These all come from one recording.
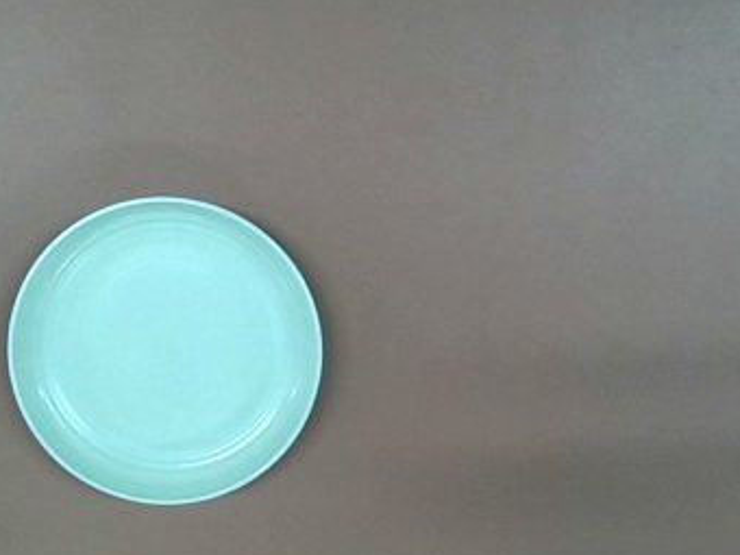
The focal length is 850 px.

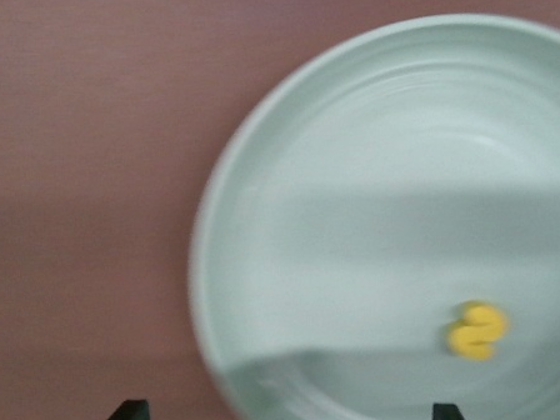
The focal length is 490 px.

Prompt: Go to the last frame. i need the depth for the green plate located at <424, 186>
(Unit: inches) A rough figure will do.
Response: 8 inches

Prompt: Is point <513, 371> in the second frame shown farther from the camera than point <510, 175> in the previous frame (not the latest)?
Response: nope

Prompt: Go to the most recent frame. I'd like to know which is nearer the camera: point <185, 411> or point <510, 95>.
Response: point <510, 95>

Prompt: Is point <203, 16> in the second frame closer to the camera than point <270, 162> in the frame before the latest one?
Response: yep

